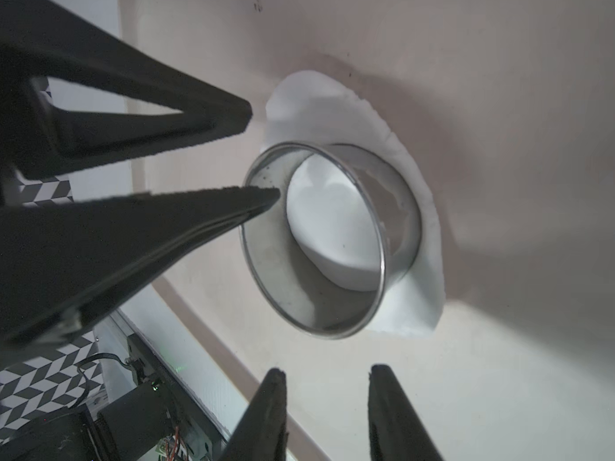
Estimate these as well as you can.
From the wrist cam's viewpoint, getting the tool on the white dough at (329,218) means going up.
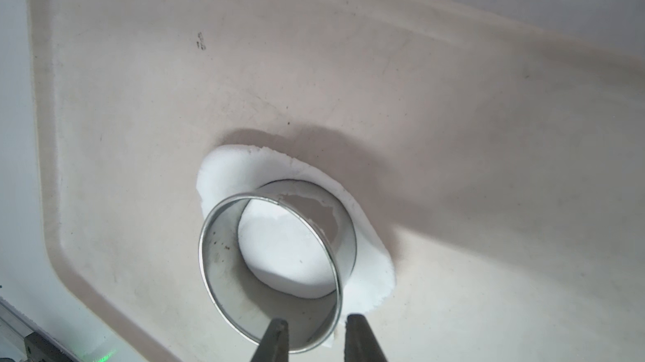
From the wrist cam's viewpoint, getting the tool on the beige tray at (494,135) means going up.
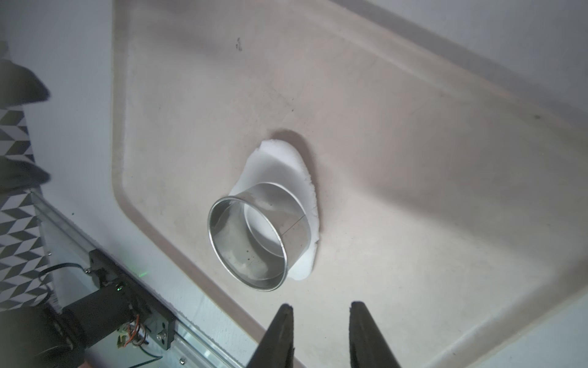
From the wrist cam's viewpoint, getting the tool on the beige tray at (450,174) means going up.
